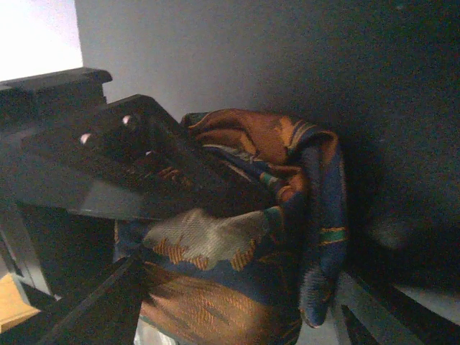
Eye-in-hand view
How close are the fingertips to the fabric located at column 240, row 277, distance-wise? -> ~1.7 cm.
